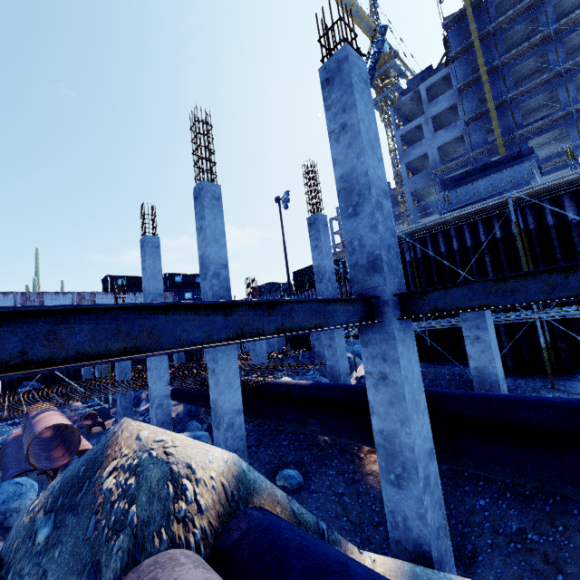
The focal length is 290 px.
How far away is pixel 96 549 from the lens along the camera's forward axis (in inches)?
114

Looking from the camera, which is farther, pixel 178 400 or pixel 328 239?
pixel 178 400

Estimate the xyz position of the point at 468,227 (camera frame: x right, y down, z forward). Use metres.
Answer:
(7.27, -2.56, 11.78)

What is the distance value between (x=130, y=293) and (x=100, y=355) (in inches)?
1322

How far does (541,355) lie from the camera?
1013 cm

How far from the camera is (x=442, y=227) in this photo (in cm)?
1253

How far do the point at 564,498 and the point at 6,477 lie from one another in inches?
522

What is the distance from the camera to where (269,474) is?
28.7ft

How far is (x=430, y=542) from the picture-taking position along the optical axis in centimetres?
377

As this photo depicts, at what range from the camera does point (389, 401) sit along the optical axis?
164 inches

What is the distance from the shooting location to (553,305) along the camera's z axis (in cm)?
986

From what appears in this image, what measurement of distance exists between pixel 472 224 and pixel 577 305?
441 centimetres

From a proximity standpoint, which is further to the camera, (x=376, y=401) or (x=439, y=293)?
(x=376, y=401)

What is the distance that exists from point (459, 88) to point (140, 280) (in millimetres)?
43826

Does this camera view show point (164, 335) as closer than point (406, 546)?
Yes

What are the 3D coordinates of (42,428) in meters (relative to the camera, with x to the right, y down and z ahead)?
(-7.41, 4.13, 8.67)

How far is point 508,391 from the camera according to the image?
9352mm

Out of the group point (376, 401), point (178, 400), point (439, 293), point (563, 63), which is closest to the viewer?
point (439, 293)

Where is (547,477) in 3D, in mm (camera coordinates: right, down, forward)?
(3949, 2866, 4441)

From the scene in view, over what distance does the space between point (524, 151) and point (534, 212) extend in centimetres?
578

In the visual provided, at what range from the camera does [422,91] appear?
3638cm

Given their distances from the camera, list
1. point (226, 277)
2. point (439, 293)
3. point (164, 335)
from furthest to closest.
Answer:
point (226, 277)
point (439, 293)
point (164, 335)

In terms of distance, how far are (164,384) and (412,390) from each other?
32.9 feet
